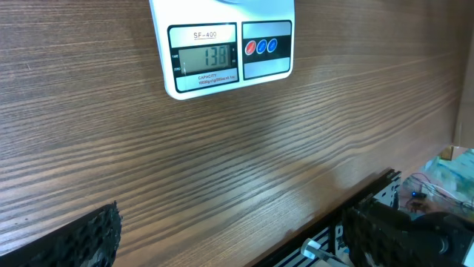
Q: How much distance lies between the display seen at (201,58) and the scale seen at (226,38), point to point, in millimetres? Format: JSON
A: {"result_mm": 31}
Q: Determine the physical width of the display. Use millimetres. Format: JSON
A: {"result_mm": 19}
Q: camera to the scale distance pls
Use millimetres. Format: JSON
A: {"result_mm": 219}
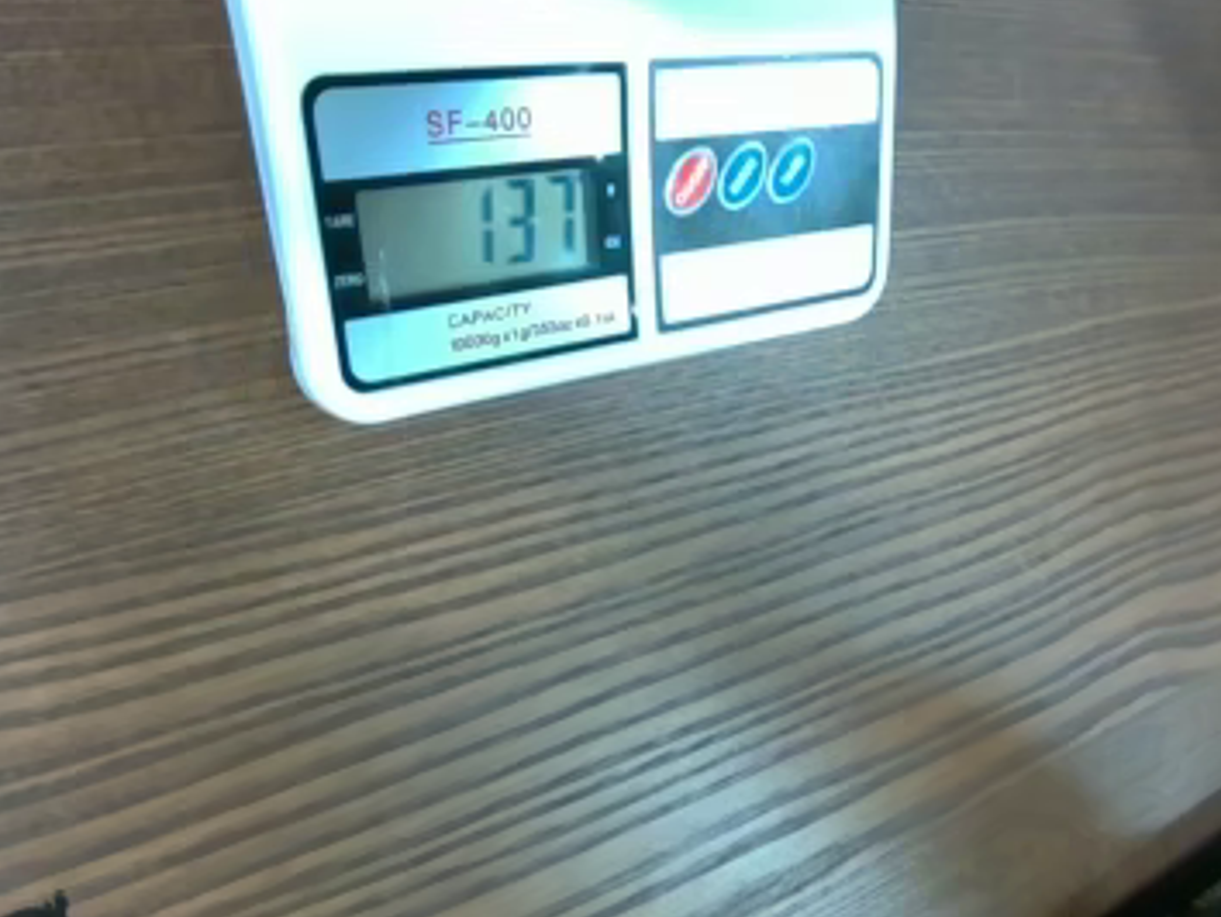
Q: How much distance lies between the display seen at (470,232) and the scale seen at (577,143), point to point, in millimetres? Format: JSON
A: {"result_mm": 29}
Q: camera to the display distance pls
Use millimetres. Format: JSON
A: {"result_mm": 213}
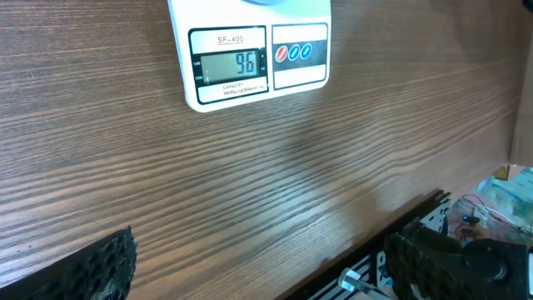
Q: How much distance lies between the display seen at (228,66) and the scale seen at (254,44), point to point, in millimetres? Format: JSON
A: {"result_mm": 29}
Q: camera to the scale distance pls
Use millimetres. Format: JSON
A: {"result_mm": 220}
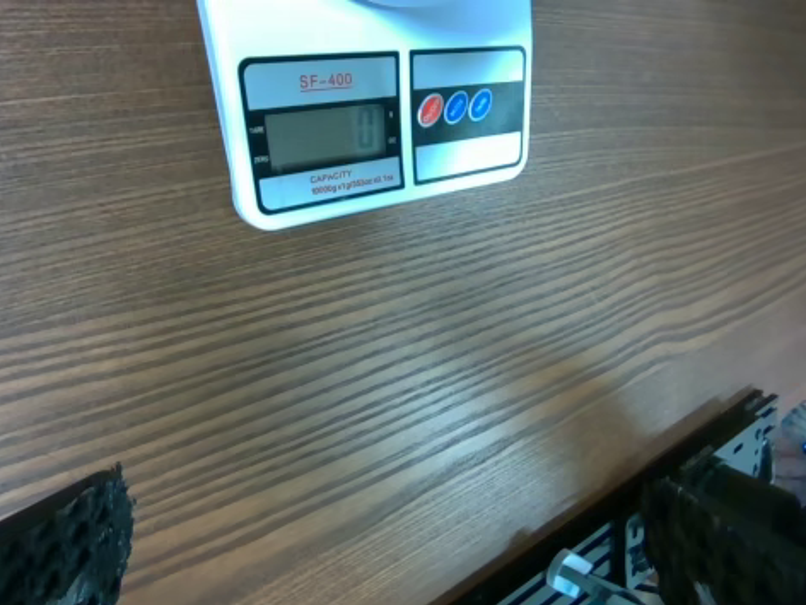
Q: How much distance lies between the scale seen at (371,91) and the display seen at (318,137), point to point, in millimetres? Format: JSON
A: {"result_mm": 29}
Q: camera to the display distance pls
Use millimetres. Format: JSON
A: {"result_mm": 212}
